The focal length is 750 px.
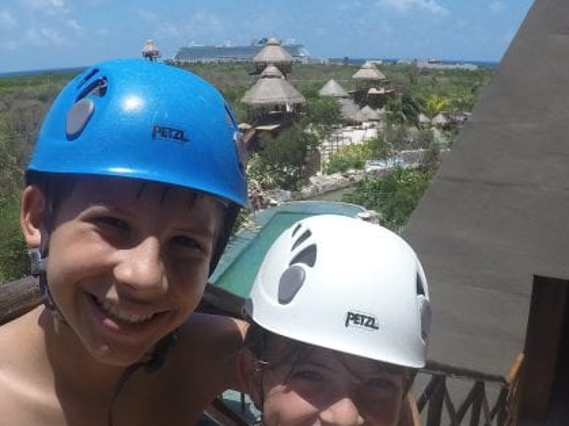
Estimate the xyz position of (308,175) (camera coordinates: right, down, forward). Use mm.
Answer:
(1083, -1613, 32813)

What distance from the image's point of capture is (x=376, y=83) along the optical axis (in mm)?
46626

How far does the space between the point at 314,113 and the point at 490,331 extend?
117 feet

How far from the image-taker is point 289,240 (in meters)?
1.84

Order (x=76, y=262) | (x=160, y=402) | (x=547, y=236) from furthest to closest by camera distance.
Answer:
(x=547, y=236) > (x=160, y=402) > (x=76, y=262)

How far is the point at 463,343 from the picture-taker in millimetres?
8400

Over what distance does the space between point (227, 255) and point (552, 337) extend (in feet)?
16.0

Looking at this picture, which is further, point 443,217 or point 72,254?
point 443,217

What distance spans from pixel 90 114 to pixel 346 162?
3226 cm

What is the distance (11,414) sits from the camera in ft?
5.12

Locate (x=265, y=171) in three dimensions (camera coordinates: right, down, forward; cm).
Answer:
(-79, -174, 3188)

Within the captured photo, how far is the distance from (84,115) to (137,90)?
0.40ft

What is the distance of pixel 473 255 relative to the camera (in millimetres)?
8365

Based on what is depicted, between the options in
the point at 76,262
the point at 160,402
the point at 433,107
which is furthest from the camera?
the point at 433,107

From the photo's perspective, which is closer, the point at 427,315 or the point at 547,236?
the point at 427,315

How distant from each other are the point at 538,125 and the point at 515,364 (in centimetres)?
255

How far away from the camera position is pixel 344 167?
33214 mm

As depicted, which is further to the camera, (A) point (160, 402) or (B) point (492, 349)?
(B) point (492, 349)

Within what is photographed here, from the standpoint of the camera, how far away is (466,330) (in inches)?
331

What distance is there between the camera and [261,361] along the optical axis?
5.57 feet

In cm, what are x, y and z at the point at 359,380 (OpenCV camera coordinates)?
(16, 37, 162)

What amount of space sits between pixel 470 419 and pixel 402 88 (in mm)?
51332

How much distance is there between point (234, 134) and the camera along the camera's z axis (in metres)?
1.66
